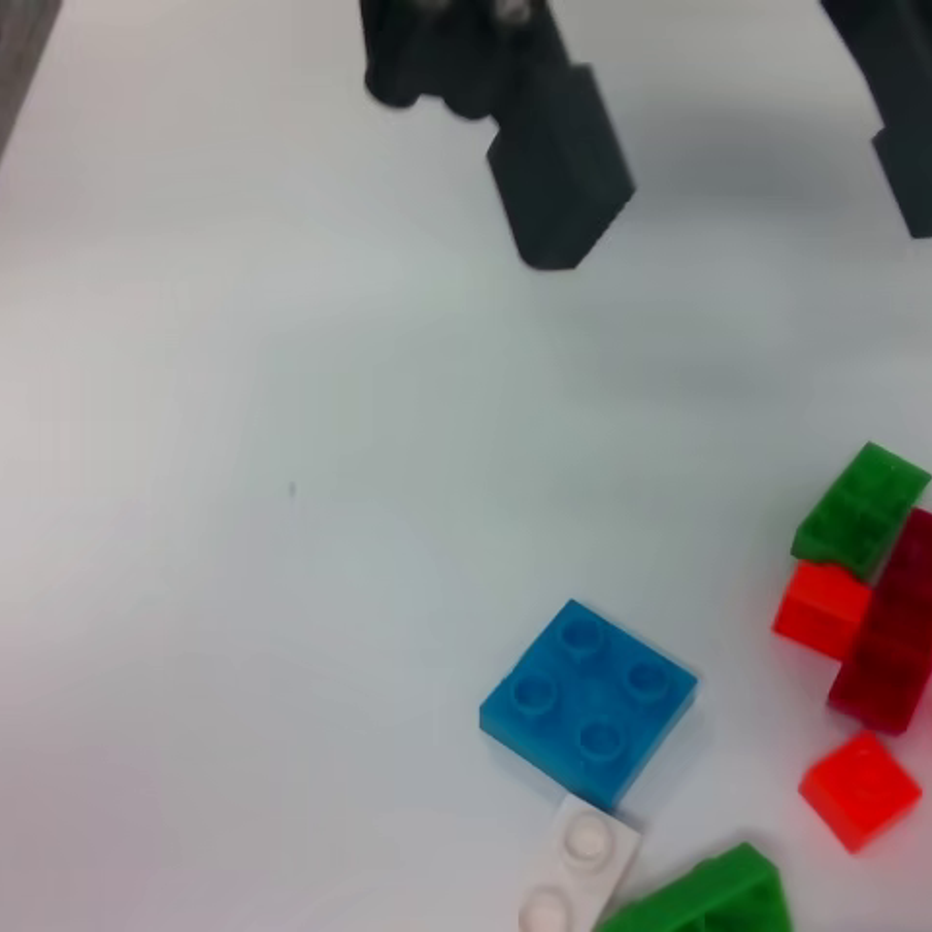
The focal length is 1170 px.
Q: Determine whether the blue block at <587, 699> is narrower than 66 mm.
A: yes
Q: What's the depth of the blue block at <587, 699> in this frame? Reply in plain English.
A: 230 mm.
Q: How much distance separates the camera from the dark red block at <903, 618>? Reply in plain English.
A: About 239 mm from the camera.
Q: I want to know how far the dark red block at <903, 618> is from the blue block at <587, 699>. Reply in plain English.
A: About 67 mm apart.
